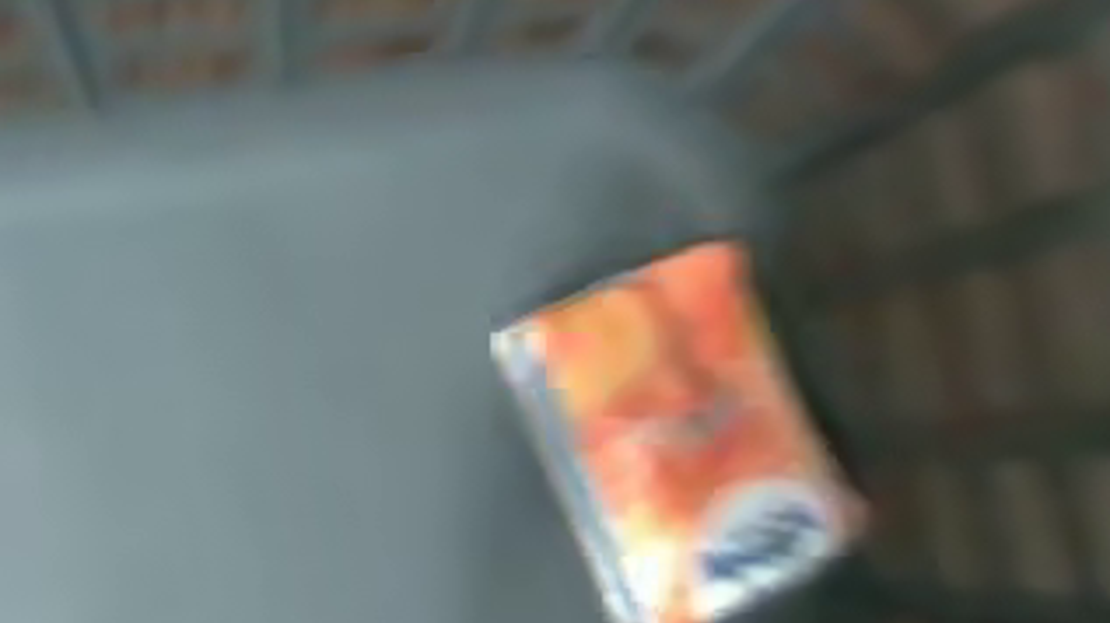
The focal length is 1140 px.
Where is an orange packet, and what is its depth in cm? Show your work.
Position in the image: (681, 439)
Opposite edges: (606, 276), (754, 605)
Size in the image = sqrt((754 - 606)^2 + (605 - 276)^2) = 361 px
Physical size: about 7.5 cm
Depth = focal length * physical size / size in the image = 1140 * 7.5 / 361 = 23.7 cm
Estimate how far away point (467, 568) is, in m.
0.248
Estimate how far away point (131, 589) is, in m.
0.228
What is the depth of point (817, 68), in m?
0.230
